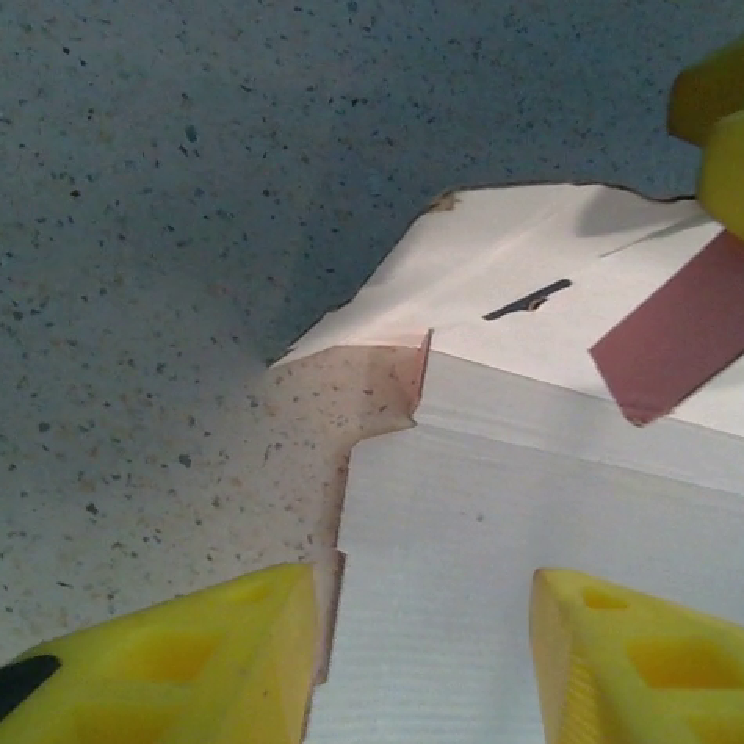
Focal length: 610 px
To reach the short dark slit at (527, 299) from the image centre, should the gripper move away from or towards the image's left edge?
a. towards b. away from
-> b
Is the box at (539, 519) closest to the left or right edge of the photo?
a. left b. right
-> b
